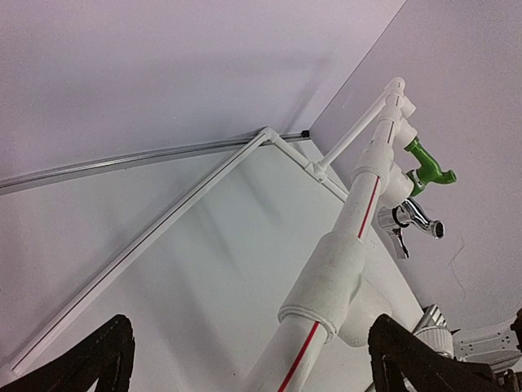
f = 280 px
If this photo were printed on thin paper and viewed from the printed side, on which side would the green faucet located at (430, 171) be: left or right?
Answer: right
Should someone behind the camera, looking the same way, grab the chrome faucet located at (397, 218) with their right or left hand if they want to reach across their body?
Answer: left
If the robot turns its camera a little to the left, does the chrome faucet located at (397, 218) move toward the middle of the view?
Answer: no
